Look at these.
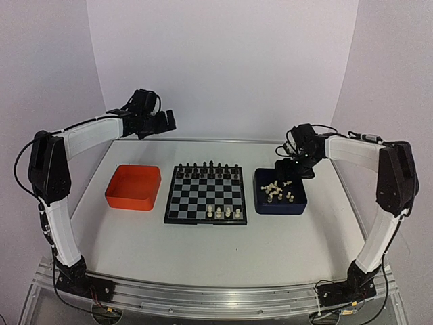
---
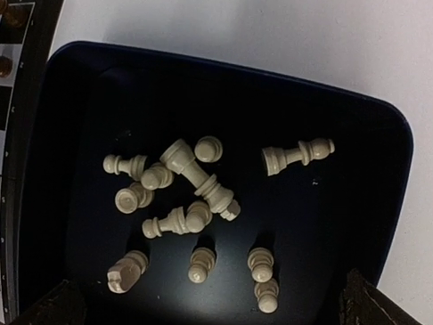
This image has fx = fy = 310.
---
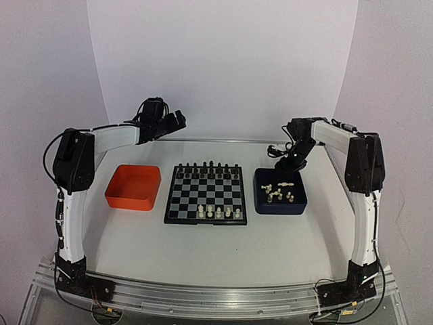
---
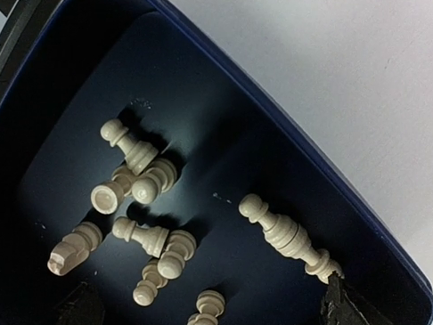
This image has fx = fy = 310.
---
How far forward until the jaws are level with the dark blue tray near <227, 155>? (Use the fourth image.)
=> About 6.5 cm.
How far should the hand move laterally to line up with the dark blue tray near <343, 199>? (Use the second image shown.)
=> Estimate: 8.2 cm to the right.
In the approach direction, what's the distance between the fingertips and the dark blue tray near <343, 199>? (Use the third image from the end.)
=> About 8.0 cm.
